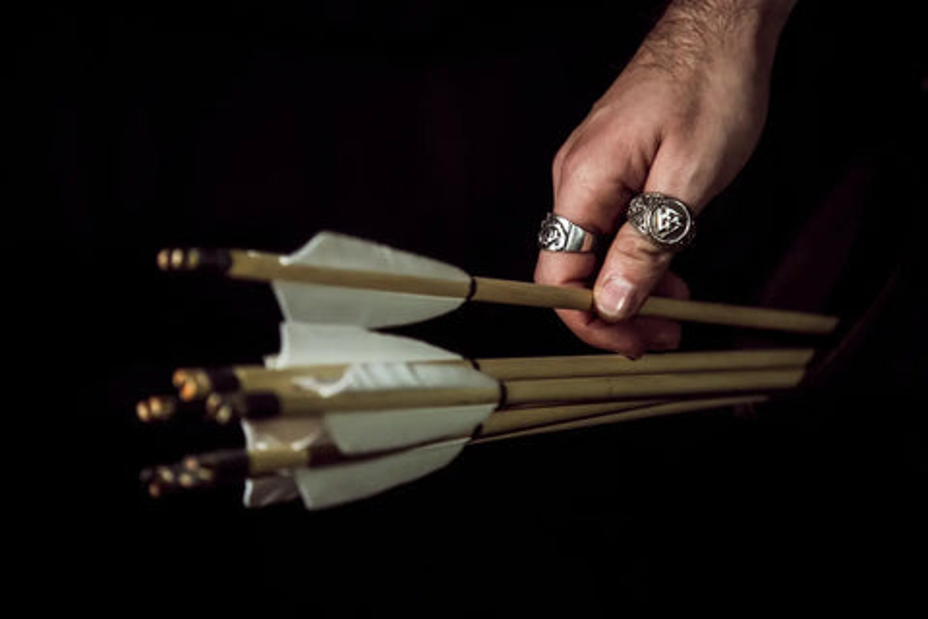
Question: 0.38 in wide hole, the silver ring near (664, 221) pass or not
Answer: no

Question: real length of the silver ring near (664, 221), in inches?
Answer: 1.2 in

